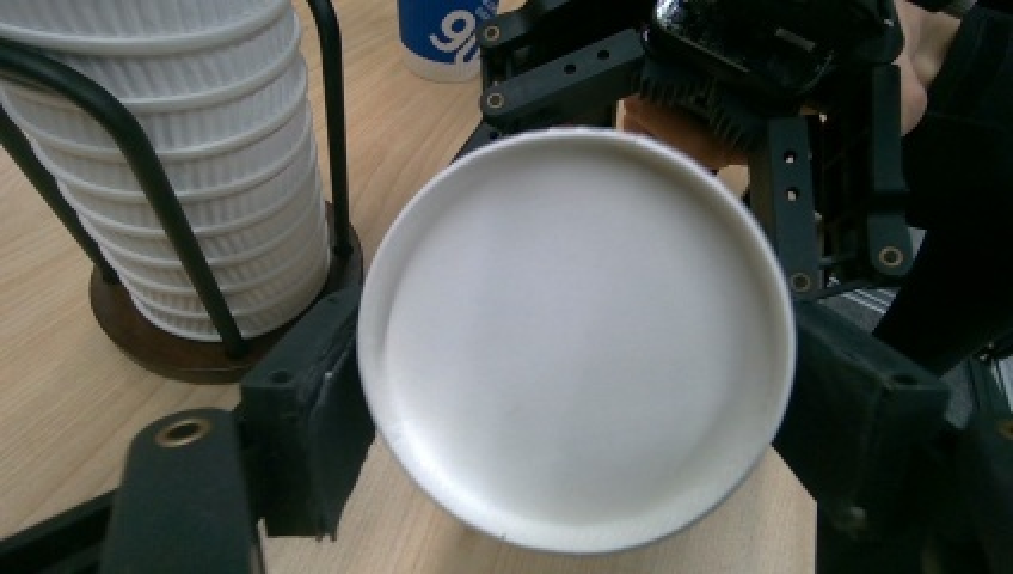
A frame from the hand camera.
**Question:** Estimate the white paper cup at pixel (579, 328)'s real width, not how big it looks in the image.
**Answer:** Approximately 5.6 cm.

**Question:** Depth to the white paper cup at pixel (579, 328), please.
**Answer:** Approximately 7.2 cm.

